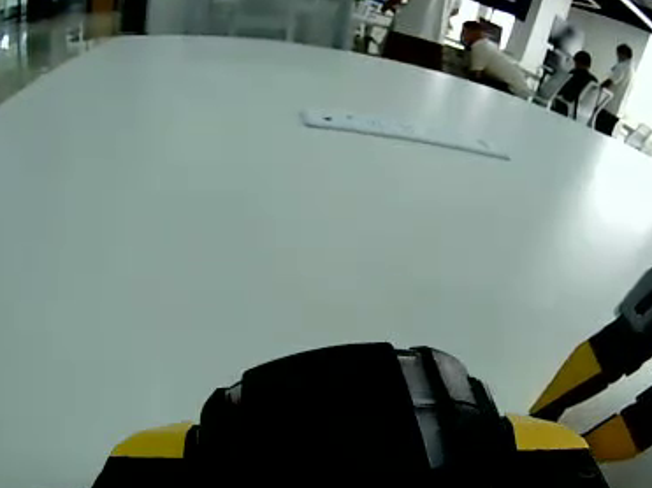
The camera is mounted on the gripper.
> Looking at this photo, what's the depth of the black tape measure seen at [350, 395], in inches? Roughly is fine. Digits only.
3
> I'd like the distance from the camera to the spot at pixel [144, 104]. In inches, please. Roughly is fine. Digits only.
15
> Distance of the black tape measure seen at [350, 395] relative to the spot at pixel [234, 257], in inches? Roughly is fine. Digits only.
6
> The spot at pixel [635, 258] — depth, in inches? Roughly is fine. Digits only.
13
